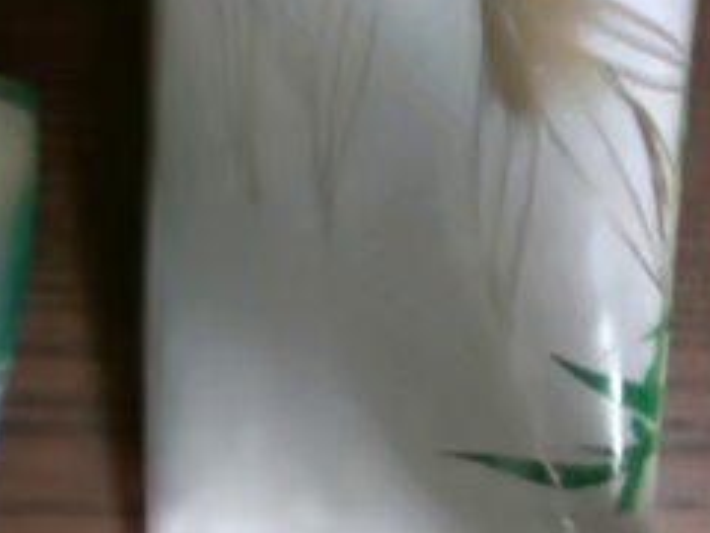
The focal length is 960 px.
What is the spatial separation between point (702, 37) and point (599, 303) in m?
0.07

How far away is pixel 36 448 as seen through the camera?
12.0cm

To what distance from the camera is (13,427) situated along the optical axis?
0.12 metres

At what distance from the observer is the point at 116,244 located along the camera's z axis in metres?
0.12

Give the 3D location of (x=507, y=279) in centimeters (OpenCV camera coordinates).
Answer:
(1.3, 0.1, 8.8)

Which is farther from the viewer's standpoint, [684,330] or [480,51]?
[684,330]

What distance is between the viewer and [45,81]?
4.37 inches

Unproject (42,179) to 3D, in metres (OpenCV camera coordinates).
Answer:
(-0.037, -0.010, 0.113)

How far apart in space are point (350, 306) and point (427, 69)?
0.076 feet

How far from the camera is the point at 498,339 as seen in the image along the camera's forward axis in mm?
90

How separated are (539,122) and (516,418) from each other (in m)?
0.03

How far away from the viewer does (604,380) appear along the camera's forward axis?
0.290 feet

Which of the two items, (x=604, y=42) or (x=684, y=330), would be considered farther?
(x=684, y=330)

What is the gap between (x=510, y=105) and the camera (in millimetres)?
83

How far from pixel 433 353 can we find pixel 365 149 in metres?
0.02

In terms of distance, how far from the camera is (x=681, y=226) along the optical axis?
145 millimetres

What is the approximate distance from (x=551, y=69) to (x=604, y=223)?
0.045 feet

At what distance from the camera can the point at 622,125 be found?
0.08 meters

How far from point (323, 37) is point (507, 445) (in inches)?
1.64

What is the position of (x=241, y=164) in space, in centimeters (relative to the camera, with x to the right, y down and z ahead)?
(-1.1, -0.9, 9.1)

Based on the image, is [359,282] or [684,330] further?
[684,330]
